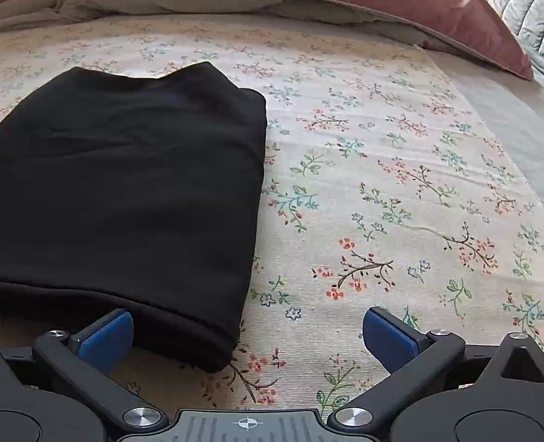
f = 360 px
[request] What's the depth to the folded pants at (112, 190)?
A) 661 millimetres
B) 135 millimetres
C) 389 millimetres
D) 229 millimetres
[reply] D
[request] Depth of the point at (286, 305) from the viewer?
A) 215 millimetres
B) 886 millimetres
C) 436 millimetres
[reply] A
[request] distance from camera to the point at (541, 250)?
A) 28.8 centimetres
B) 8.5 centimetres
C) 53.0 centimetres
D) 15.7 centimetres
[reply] A
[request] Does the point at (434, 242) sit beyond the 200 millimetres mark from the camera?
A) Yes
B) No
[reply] A
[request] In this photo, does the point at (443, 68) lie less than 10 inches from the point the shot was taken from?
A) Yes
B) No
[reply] B
